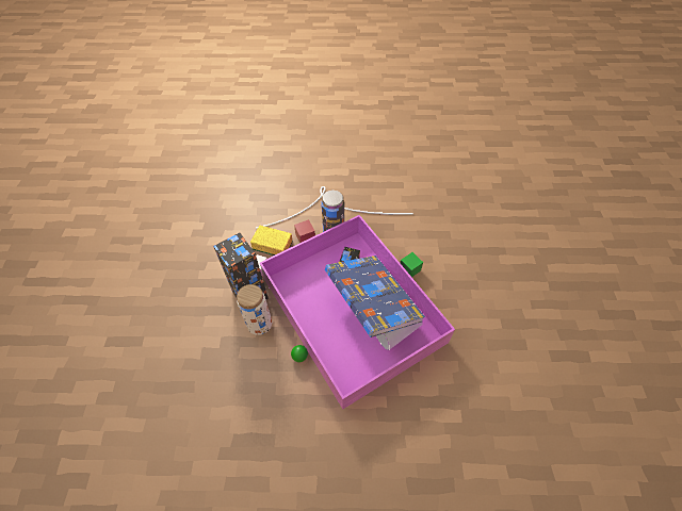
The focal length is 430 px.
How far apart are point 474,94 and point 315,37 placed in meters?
0.722

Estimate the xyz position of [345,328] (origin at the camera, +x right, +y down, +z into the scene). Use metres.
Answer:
(0.012, 0.179, 1.068)

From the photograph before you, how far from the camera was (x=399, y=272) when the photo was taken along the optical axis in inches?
43.65

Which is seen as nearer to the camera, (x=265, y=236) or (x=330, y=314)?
(x=330, y=314)

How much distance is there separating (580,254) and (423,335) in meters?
0.516

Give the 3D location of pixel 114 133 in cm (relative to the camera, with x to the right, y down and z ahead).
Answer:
(-77.9, -41.9, 149.5)

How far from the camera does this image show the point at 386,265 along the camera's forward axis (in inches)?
45.83

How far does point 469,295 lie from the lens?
112.3 cm

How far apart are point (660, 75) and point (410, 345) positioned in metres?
1.539

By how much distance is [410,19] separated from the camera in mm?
1927

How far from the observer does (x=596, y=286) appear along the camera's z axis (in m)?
1.136

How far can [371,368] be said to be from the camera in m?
1.009

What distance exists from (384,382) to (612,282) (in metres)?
0.671

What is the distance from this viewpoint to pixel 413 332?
106.1cm

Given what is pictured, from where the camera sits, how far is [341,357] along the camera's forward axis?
3.366 ft

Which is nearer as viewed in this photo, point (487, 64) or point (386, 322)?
point (386, 322)

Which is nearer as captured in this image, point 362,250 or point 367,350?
point 367,350
